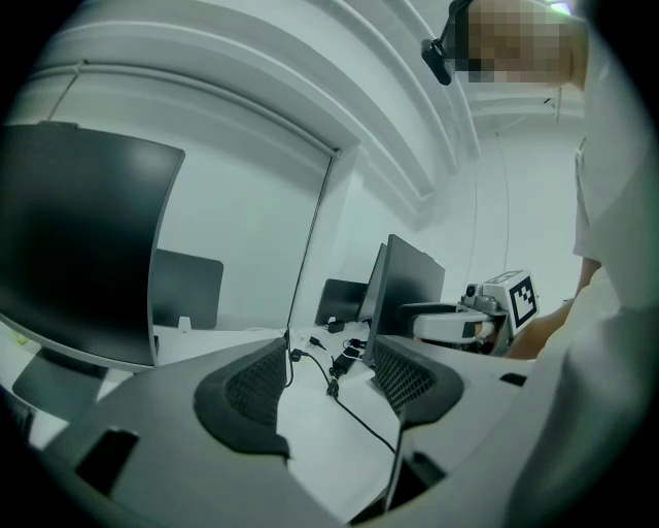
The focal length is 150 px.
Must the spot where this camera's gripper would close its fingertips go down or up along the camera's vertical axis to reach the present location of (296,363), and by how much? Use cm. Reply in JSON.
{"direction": "down", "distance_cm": 25.9}

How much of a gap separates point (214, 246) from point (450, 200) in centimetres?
188.3

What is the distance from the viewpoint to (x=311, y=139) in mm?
771

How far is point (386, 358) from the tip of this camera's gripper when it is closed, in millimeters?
40

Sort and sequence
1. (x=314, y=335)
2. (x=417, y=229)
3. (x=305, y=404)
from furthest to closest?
(x=417, y=229) → (x=314, y=335) → (x=305, y=404)

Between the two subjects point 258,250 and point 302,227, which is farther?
point 302,227

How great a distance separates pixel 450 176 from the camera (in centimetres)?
123.7

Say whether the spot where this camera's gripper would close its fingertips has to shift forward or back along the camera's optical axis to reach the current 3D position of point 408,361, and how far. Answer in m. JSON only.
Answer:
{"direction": "back", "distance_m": 0.053}

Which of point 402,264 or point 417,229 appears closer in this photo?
point 402,264

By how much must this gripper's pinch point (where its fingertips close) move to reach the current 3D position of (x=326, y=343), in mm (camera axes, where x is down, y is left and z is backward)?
(283, 28, -493)

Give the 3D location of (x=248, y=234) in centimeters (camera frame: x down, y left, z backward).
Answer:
(-14.1, 40.8, -70.5)

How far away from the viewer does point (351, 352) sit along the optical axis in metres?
0.539

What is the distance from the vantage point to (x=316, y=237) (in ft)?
2.894

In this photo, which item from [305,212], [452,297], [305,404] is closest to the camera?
[305,404]

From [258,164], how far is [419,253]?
821mm

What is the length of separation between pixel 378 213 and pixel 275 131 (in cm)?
80.9

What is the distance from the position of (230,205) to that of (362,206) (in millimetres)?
724

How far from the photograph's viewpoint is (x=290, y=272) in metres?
0.888

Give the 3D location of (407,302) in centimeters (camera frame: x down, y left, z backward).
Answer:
(11.5, -21.9, -41.8)

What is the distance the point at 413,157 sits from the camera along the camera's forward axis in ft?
3.269

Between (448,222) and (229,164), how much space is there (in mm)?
1712

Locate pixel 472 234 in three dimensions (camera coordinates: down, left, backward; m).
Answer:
(-0.251, -1.233, -1.078)

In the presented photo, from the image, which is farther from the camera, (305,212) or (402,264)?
(305,212)

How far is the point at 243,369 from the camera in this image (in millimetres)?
55

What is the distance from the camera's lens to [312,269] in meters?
0.861

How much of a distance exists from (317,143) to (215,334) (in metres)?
1.081

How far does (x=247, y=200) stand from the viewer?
0.671 meters
